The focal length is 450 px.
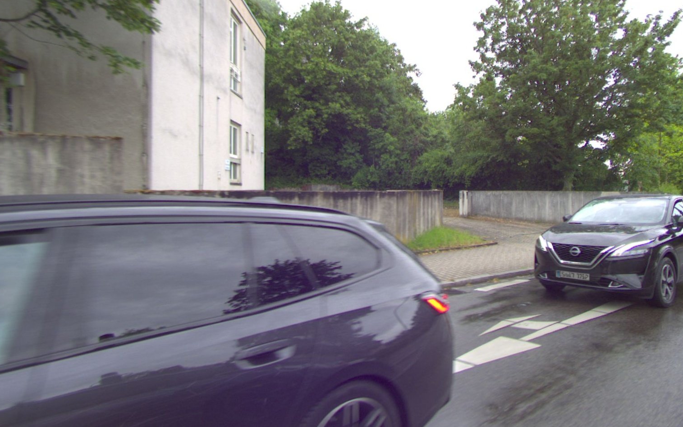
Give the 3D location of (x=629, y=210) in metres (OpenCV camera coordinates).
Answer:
(5.31, -0.06, 8.04)

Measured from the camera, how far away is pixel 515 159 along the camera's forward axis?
89.5 ft

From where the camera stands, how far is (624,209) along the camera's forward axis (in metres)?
7.36

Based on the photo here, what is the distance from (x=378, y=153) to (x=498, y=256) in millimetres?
29768

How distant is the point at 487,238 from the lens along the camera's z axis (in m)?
12.7

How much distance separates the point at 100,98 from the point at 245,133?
8815 mm

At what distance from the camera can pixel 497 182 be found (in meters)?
28.6

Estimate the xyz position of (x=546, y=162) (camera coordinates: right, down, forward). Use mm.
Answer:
(12467, -2982, 26629)

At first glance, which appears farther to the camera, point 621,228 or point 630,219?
point 630,219

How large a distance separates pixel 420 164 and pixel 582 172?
10.6 metres

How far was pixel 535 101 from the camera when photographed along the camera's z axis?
19.8 metres

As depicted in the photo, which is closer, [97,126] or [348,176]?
[97,126]

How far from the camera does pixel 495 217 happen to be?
20520 millimetres

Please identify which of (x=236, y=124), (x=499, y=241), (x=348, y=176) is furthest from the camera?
(x=348, y=176)

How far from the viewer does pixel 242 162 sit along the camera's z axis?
19599 millimetres

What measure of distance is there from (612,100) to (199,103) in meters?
18.3

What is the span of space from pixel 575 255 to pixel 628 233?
78cm

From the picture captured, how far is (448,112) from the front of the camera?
30349mm

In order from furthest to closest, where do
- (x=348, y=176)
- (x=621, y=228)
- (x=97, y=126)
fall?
(x=348, y=176) → (x=97, y=126) → (x=621, y=228)

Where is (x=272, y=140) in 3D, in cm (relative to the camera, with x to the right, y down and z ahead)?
(-563, -579, 3642)

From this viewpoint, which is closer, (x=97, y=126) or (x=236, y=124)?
(x=97, y=126)

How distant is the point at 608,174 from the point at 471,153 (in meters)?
8.04

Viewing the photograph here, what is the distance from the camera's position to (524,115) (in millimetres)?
23043
